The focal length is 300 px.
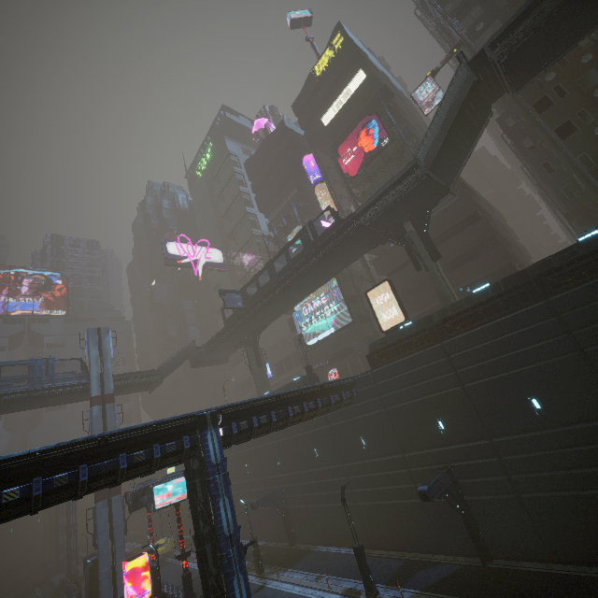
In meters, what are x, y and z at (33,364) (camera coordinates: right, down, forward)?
(-27.76, 6.88, 31.22)

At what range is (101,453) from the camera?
39.6 ft

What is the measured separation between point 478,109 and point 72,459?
30862 mm

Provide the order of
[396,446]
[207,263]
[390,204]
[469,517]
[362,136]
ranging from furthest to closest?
1. [207,263]
2. [362,136]
3. [390,204]
4. [396,446]
5. [469,517]

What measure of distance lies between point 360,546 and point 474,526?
22.1 ft

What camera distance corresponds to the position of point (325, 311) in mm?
40562

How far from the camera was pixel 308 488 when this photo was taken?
27.4m

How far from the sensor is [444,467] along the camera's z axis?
18.6 meters

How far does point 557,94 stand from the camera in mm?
23312

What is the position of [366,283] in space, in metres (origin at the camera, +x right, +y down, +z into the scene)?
(9.80, -2.23, 43.25)

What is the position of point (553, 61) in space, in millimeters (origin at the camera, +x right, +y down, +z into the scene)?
(16832, -15720, 19766)

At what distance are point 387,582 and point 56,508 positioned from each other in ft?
224

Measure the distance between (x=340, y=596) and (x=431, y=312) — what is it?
24484 millimetres

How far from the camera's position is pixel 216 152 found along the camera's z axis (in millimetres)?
75375

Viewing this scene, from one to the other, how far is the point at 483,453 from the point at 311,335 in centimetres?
2672

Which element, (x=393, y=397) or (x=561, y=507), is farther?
(x=393, y=397)

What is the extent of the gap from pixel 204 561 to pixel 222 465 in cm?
450

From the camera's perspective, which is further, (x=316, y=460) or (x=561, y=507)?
(x=316, y=460)

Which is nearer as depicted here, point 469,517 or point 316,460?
point 469,517

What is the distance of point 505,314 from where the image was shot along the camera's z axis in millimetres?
17266

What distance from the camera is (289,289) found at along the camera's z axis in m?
32.4

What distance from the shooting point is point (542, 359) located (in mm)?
15664

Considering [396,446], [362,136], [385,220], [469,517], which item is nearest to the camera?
[469,517]
